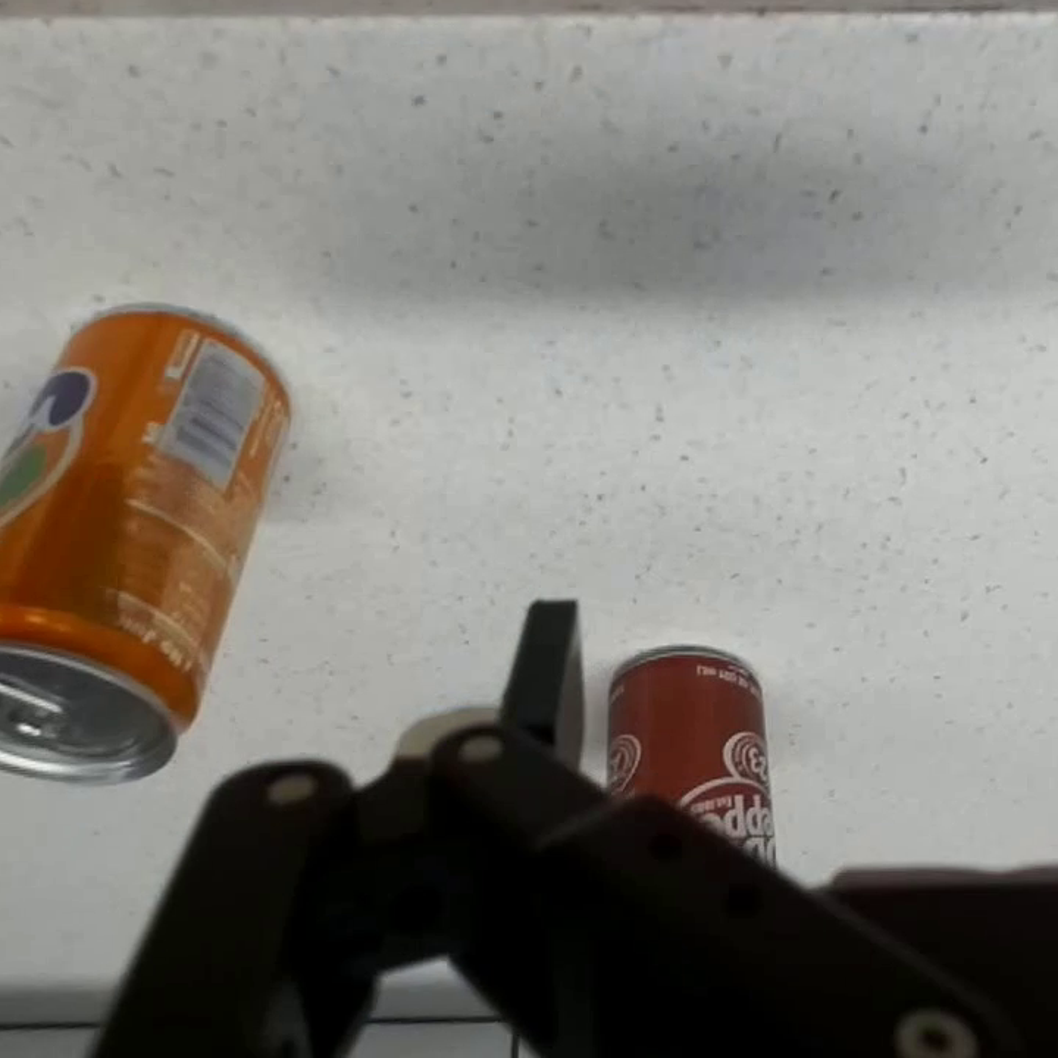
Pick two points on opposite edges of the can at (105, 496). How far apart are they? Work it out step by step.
True size ~ 11.3 cm
Endpoints: (17, 772), (167, 306)
Size in the image = sqrt((167 - 17)**2 + (772 - 306)**2) = 490 px
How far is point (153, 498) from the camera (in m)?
0.232
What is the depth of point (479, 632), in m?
0.375
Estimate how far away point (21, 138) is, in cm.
23.5
